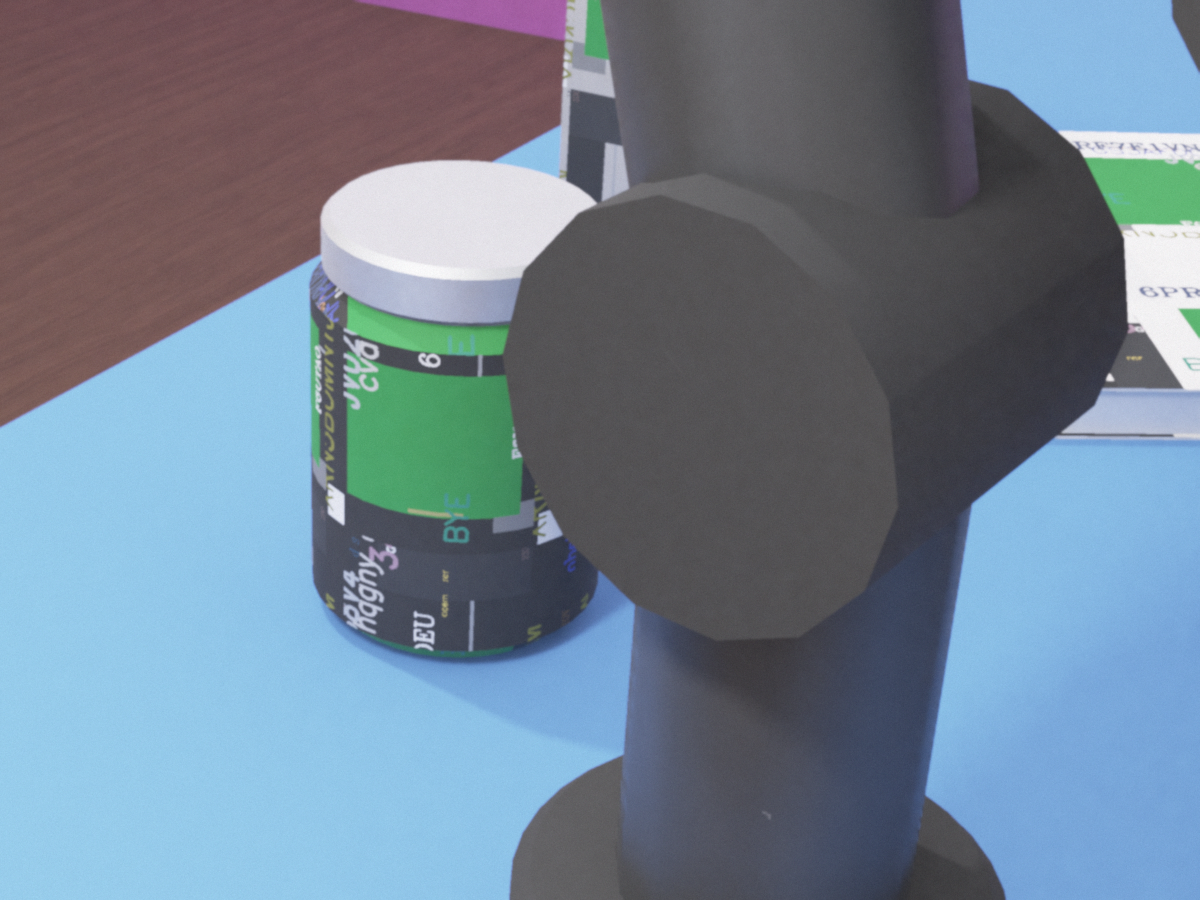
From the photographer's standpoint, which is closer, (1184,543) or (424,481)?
(424,481)

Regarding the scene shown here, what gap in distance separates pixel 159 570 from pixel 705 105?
11.63 inches

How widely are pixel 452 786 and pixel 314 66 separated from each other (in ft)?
10.35

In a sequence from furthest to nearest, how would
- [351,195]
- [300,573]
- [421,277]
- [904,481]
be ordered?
[300,573] > [351,195] > [421,277] > [904,481]

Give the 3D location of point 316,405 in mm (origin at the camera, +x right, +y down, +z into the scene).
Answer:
(-71, -11, 547)

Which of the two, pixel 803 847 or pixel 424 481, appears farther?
pixel 424 481

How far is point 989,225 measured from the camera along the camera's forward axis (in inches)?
14.16

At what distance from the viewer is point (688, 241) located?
33.9cm

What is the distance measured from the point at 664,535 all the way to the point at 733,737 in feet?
0.15

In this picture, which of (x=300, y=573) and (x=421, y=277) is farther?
(x=300, y=573)

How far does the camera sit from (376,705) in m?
0.54

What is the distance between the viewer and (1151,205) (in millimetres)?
811

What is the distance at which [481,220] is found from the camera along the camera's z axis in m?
0.53

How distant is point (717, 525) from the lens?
1.173ft

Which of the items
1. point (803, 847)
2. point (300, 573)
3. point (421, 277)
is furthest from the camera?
point (300, 573)

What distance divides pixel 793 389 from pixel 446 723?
0.23 meters

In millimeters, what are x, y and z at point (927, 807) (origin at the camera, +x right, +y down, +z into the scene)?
(69, 76, 464)

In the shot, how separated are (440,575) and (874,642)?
184 millimetres

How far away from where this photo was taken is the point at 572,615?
0.57 meters

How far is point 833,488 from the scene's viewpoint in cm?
34.0

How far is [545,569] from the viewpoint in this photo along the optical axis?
0.55 meters

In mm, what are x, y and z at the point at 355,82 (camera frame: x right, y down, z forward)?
(-392, -590, 3505)

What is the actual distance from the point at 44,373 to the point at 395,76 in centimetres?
113.4
